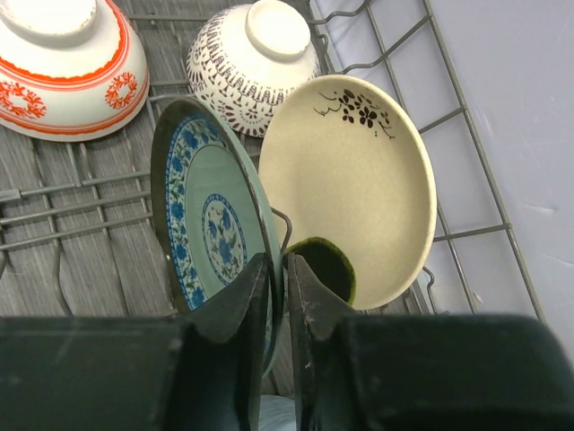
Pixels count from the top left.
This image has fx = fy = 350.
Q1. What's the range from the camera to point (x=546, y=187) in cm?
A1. 25.5 centimeters

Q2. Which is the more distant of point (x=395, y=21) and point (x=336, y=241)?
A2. Point (x=395, y=21)

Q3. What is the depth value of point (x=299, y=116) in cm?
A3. 24.3 centimeters

